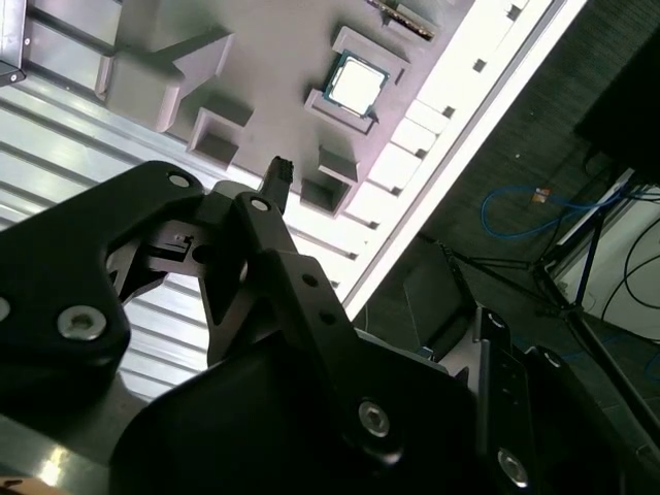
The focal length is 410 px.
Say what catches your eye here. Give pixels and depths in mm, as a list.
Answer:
- cpu (358, 85): 299 mm

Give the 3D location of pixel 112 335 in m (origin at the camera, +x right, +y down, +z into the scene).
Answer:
(-0.032, 0.014, 0.061)

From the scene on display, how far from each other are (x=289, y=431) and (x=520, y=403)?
52mm

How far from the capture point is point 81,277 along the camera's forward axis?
6.7 centimetres

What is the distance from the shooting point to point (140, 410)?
0.201ft

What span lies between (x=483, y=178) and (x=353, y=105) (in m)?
1.082

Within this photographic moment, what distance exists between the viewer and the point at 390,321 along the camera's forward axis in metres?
1.602

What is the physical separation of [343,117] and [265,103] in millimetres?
63

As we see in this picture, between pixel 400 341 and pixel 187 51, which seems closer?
pixel 187 51

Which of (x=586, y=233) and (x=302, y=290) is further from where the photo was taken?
(x=586, y=233)

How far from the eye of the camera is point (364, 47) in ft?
0.945

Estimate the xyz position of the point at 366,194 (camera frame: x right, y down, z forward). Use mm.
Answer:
(34, -46, 370)

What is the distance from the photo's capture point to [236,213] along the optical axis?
10.9 cm

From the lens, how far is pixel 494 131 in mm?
1196

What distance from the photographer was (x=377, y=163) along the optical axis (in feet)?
1.160

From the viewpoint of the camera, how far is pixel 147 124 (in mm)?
190

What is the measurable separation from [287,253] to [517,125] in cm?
127.2
